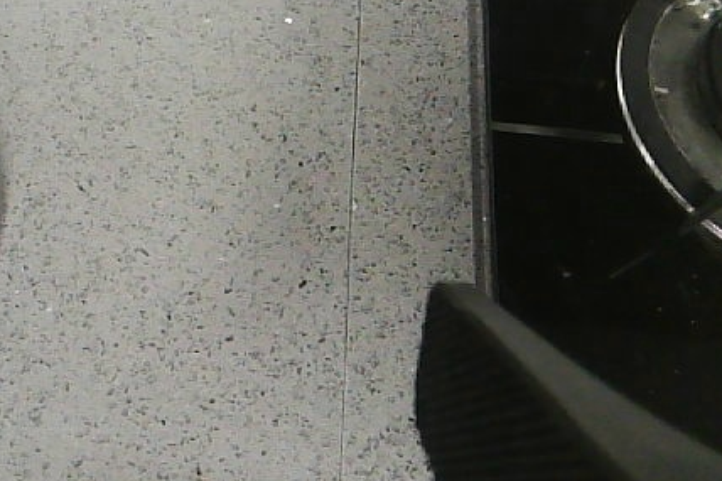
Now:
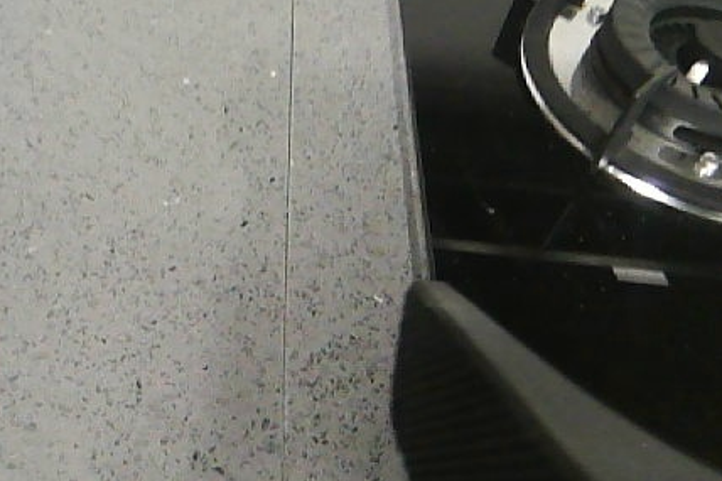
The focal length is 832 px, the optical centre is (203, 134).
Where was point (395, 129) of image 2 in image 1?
[468, 160]
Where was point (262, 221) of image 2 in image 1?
[321, 282]
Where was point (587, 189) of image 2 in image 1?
[674, 243]
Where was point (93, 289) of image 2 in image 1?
[151, 362]
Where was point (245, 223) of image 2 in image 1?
[304, 284]
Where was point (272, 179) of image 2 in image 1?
[333, 228]
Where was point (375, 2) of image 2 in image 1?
out of view
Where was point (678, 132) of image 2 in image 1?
out of view
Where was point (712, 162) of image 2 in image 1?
out of view
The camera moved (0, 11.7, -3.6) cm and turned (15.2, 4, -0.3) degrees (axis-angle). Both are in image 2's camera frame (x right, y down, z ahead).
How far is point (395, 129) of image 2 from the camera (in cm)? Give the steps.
Match in image 1: (468, 160)
Lens distortion: small
Corrected for the turn = (468, 160) rotated by (-15.2, -4, 0.3) degrees = (415, 387)
Shift in y = 387 - 129 = 258 px
Pixels from centre = 387 - 134 = 253 px
Depth = (focal length * move down - pixels from centre * move ahead) / shift = (832 * 11.7 - 253 * (-3.6)) / 258 = (9734.4 - (-910.8)) / 258 = 10645.2 / 258 = 41.3 cm
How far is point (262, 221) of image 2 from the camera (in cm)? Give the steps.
Match in image 1: (321, 282)
Lens distortion: small
Corrected for the turn = (321, 282) rotated by (-15.2, -4, 0.3) degrees = (268, 525)
Shift in y = 525 - 221 = 304 px
Pixels from centre = 525 - 134 = 391 px
Depth = (focal length * move down - pixels from centre * move ahead) / shift = (832 * 11.7 - 391 * (-3.6)) / 304 = (9734.4 - (-1407.6)) / 304 = 11142 / 304 = 36.7 cm
